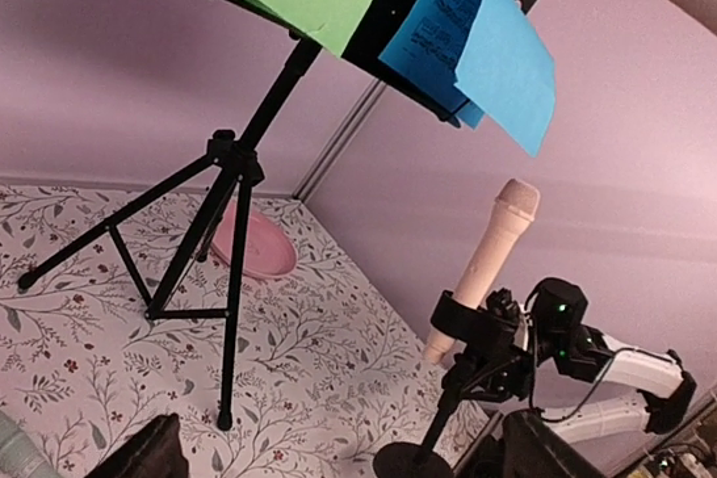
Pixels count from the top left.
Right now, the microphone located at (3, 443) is 383 millimetres from the gripper tips.
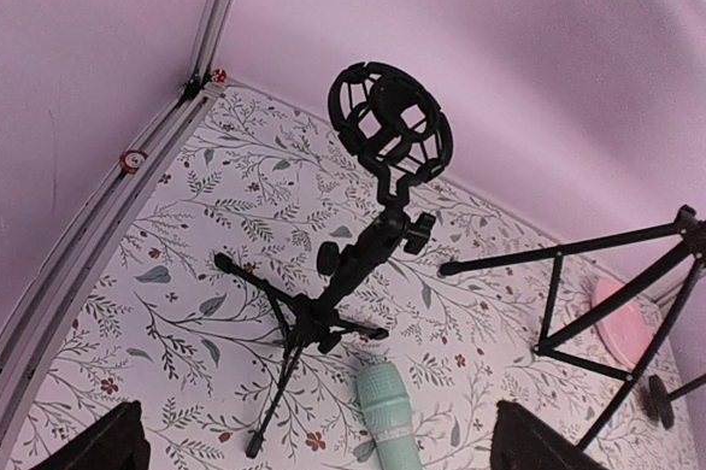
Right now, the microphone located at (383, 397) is 265 millimetres from the gripper tips.
